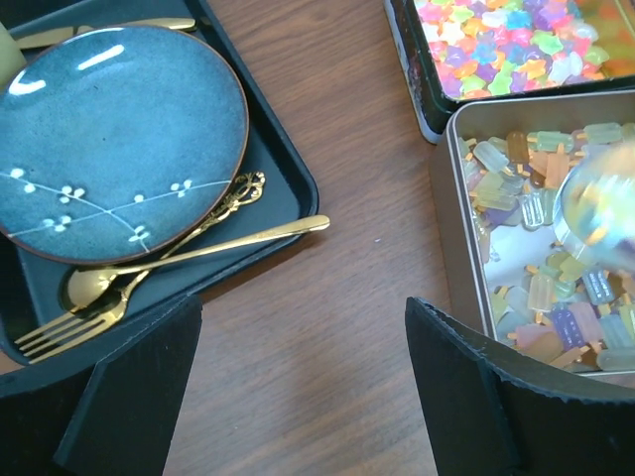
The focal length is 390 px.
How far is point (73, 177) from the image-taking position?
11.89 inches

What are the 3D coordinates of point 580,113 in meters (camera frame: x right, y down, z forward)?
(0.193, -0.096, 0.287)

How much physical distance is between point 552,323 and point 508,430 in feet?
0.80

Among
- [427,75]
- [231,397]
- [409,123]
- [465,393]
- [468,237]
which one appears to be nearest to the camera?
[465,393]

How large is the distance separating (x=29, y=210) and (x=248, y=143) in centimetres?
17.3

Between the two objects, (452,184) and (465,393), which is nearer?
(465,393)

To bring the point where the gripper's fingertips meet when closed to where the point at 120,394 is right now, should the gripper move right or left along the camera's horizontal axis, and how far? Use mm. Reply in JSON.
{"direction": "left", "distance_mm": 39}

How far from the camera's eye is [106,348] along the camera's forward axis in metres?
0.09

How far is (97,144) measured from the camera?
12.22 inches

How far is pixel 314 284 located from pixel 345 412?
0.297ft

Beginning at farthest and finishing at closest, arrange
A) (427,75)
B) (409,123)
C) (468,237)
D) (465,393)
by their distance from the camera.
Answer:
(409,123) → (427,75) → (468,237) → (465,393)

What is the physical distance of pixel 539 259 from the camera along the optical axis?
0.948 feet

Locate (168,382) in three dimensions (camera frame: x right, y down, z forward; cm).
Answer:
(-4.7, 4.3, 11.6)

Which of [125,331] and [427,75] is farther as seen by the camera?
[427,75]

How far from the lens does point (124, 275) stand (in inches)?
11.12

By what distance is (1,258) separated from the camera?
0.28m

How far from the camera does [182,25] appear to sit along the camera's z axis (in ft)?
1.16

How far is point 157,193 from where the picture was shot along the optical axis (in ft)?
0.97

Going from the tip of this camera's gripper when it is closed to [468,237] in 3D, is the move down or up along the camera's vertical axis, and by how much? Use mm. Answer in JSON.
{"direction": "up", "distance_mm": 27}

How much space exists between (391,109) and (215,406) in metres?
0.27

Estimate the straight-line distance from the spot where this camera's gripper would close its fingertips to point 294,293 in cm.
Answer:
13.8

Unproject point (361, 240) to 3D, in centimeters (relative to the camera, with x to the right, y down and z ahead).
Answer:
(2.9, -0.1, 29.6)

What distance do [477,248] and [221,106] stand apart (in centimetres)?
22.2

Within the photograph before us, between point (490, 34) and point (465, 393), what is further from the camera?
point (490, 34)

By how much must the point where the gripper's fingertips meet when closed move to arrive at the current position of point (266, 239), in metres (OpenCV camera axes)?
(-0.032, -0.026, 0.123)

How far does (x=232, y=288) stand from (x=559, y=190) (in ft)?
0.85

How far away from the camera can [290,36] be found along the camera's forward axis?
0.36 meters
